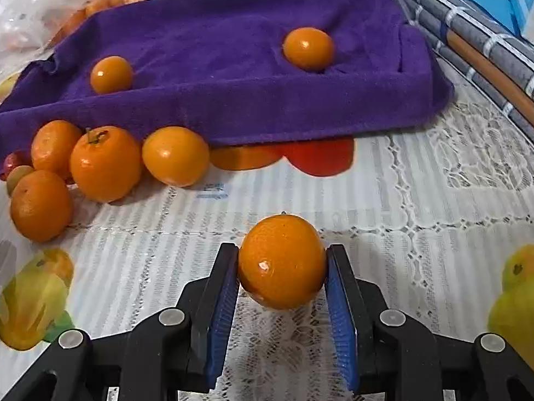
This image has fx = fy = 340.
Q: vertically in the picture, does the purple towel at pixel (232,64) go down or up to reach the orange at pixel (283,269)?
A: down
Q: When the orange at pixel (283,269) is the comparison point, does the purple towel at pixel (232,64) sit closer to the camera or farther from it?
A: farther
Q: is a 1.7 inches opening between the fingers too small for the orange at pixel (283,269)? (Y/N)
A: N
